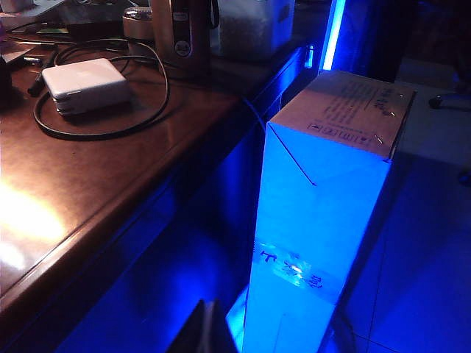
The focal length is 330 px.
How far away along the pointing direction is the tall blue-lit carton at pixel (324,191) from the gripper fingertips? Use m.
0.208 metres.
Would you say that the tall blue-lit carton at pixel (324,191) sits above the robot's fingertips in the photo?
Yes.
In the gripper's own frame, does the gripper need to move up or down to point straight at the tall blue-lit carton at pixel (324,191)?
Down.
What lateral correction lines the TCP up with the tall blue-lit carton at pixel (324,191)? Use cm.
Right: 8.7 centimetres.
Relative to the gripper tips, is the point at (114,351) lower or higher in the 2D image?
Lower.
